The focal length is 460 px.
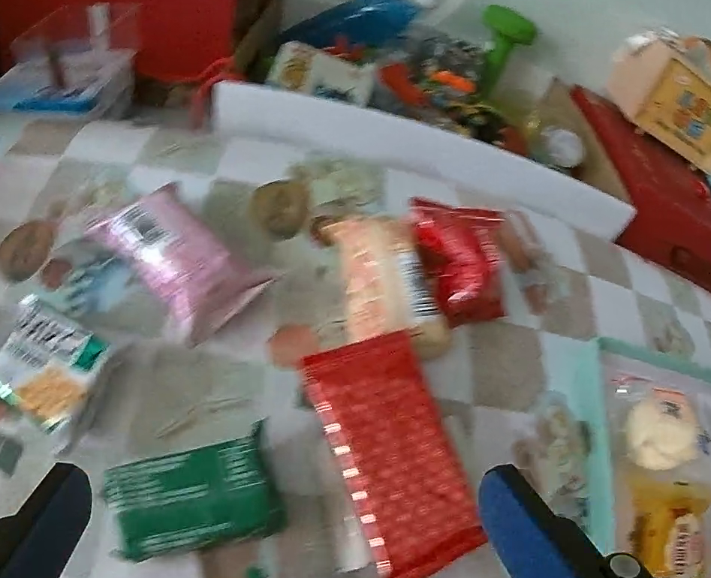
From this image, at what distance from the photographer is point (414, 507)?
18.9 centimetres

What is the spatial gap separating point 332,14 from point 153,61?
231 millimetres

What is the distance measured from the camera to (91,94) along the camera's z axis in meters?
0.352

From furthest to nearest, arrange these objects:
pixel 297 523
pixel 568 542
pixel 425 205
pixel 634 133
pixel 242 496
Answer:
pixel 634 133, pixel 425 205, pixel 297 523, pixel 242 496, pixel 568 542

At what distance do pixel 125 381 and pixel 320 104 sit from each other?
25.9 cm

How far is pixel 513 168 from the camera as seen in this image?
0.385 metres

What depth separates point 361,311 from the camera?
0.830ft

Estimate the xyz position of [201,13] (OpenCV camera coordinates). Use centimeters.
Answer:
(-14.1, -28.4, 38.8)

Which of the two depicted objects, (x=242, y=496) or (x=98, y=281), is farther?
(x=98, y=281)

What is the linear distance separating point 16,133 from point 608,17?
0.731 metres

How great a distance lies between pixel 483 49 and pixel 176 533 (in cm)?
62.7

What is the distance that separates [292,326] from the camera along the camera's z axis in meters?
0.261

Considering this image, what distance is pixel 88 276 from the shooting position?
0.244 meters

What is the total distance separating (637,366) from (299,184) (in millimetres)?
290

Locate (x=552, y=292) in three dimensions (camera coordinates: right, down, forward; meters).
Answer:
(0.154, 0.000, 0.338)

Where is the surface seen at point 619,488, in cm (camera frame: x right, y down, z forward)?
(17.9, 12.2, 24.7)

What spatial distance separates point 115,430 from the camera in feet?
0.644

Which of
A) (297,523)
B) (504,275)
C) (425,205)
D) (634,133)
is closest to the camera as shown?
(297,523)

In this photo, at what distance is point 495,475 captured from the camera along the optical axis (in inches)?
3.98

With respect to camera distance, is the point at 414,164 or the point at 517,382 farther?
the point at 414,164

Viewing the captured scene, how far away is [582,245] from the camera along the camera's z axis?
0.384 metres

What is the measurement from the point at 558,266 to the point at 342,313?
0.195m

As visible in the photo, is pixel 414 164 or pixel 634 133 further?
pixel 634 133
